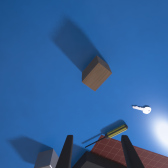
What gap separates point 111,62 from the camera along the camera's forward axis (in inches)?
12.66

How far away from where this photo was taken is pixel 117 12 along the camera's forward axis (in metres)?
0.279

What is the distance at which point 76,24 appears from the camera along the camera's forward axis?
28.8cm

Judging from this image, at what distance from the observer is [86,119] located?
38.9 cm

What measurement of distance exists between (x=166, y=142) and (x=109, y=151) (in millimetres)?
165

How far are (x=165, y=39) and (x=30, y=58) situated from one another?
0.905 feet

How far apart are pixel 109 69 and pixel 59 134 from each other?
23.2 centimetres

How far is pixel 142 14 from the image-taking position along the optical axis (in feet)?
0.920

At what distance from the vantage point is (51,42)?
303 mm

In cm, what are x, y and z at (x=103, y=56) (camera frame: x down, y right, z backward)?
(-5.6, 4.0, -31.6)

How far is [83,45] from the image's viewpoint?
1.003 feet

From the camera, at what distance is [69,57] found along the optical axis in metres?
0.317

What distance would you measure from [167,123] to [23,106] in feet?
1.207

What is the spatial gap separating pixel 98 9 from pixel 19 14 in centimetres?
14.5

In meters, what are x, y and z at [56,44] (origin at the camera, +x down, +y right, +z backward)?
(-0.079, -0.054, -0.305)

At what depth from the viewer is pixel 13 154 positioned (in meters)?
0.443

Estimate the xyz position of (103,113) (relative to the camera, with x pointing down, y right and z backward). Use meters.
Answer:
(0.073, 0.049, -0.380)

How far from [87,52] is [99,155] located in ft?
1.005
